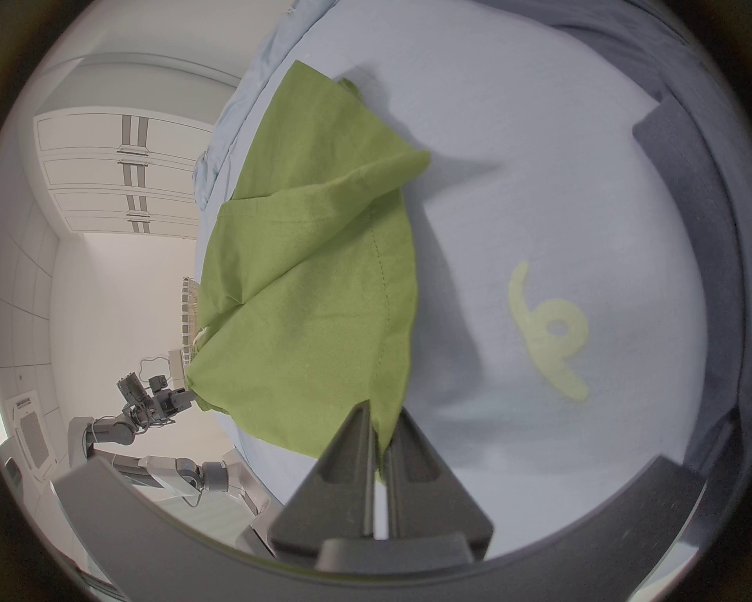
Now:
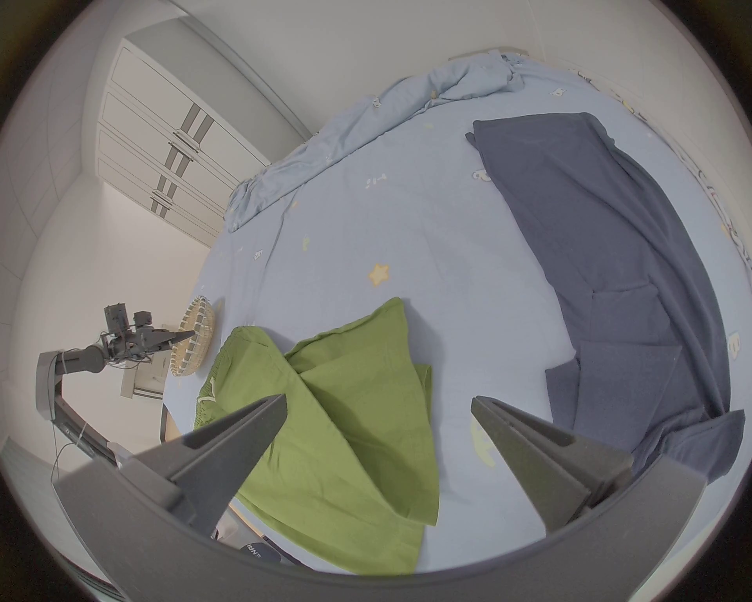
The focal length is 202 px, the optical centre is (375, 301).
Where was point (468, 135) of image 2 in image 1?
out of view
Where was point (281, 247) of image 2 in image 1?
[231, 187]
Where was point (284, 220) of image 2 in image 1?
[232, 163]
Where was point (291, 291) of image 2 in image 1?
hidden
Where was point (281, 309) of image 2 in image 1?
hidden
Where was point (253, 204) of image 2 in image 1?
[211, 170]
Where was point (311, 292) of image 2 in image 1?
hidden
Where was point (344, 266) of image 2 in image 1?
hidden
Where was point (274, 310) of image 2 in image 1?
hidden
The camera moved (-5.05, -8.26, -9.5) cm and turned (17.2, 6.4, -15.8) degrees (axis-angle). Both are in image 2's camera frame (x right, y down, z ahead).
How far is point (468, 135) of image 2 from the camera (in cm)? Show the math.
Match in image 1: out of view, so can't triangulate
Estimated depth ≈ 30.2 cm
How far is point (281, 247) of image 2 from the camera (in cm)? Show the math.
Match in image 1: (231, 187)
Lens distortion: too large to triangulate
Estimated depth ≈ 47.5 cm
